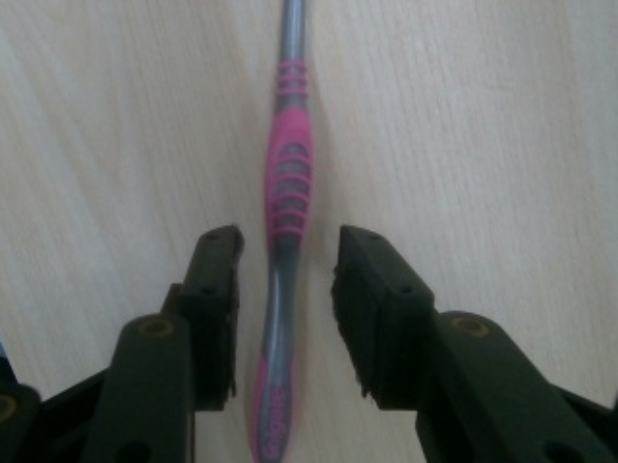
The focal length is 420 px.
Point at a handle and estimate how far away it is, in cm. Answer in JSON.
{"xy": [290, 182], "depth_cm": 11.8}
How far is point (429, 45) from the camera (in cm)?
11.3
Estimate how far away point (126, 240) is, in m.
0.136
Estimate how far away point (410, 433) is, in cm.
14.3
